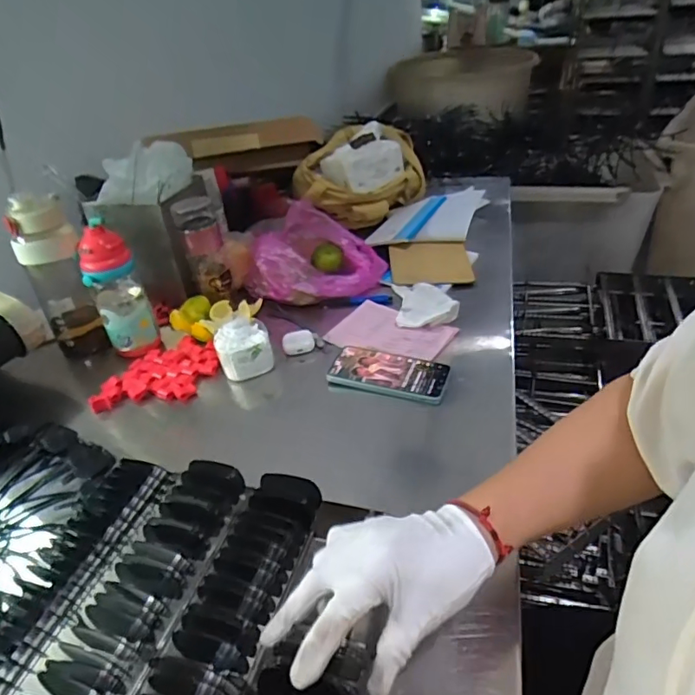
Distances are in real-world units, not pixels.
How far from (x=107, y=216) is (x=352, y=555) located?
0.749 metres

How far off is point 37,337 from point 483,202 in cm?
88.9

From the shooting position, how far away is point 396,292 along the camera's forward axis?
91.3 centimetres

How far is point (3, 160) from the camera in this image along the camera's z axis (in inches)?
37.91

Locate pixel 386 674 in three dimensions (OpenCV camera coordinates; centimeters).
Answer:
(2.5, 21.0, 33.9)

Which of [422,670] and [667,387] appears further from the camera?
[422,670]

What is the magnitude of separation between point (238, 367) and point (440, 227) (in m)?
0.599

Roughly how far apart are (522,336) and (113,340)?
967 millimetres

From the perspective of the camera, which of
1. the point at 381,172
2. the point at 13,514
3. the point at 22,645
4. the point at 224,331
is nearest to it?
the point at 22,645

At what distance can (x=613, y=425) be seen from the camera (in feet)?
1.342

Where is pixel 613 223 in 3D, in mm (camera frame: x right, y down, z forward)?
(729, -340, 1440)

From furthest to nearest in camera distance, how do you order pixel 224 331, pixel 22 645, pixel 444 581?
pixel 224 331 → pixel 22 645 → pixel 444 581

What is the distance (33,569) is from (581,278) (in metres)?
1.412

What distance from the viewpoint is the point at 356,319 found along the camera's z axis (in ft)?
2.756

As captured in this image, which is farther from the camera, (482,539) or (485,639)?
(485,639)

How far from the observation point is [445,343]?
0.775m

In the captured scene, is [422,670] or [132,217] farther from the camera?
[132,217]

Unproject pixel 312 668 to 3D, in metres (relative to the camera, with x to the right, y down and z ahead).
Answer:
(-0.021, 0.195, 0.319)

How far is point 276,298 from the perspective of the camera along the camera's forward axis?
2.954 ft

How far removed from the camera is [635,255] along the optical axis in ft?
4.695

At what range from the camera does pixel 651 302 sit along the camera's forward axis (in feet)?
4.674

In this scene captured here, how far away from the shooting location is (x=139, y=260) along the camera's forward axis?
94.5cm

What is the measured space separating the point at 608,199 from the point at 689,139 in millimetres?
261
